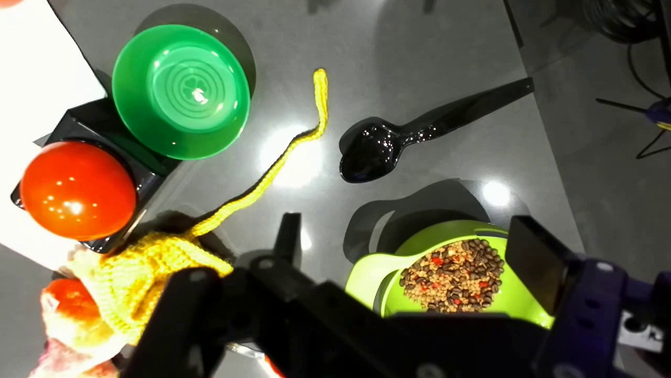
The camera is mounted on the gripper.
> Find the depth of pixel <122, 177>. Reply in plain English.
The scene depth at pixel <122, 177> is 31.8 cm.
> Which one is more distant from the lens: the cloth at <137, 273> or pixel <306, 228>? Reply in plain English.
Measured from the camera, the farther of the cloth at <137, 273> and pixel <306, 228> is pixel <306, 228>.
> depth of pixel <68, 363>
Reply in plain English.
From where the picture was taken, pixel <68, 363> is about 41.4 cm away.
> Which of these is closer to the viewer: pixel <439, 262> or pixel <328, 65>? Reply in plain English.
Checking pixel <439, 262> against pixel <328, 65>, the one with less depth is pixel <328, 65>.
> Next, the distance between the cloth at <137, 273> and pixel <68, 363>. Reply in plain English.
A straight line from the cloth at <137, 273> to pixel <68, 363> would be 13.4 cm long.
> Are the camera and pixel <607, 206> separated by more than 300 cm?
no
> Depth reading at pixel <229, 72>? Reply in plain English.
The depth of pixel <229, 72> is 36.7 cm.
